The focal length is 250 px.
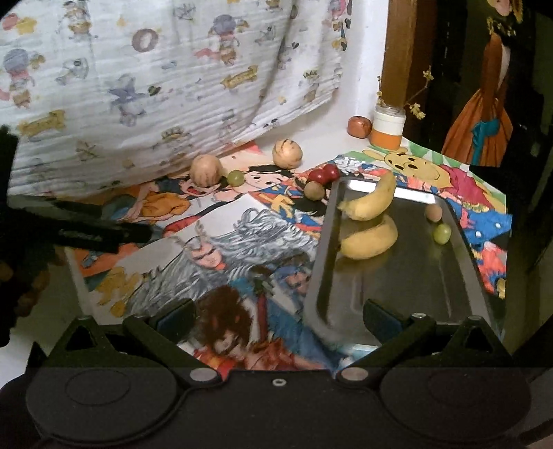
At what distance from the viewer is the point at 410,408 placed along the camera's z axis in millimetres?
38

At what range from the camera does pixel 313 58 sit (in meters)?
0.42

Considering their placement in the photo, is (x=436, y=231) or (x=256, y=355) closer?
(x=256, y=355)

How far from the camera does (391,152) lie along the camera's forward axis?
574mm

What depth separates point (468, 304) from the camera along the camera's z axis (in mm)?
223

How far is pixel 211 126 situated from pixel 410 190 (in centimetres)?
34.1

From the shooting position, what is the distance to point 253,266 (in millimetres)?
264

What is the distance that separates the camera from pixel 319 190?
36.3 cm

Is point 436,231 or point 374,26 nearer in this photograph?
point 436,231

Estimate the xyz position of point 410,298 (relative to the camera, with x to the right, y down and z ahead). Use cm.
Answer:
(13.5, 6.3, 23.8)

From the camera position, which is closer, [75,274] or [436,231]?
[75,274]

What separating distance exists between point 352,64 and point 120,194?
2.076ft

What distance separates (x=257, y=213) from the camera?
33.5 centimetres

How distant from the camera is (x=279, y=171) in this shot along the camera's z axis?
0.45 m

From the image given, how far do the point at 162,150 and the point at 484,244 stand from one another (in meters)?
0.50

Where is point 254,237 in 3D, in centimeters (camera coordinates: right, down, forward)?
(-2.9, -0.1, 29.9)

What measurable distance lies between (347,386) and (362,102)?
0.76 meters

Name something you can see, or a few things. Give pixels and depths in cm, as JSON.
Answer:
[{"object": "dark metal tray", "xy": [408, 276], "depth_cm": 26.1}, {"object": "green grape", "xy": [441, 233], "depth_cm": 29.3}, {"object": "small brown fruit", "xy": [433, 212], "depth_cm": 33.4}]
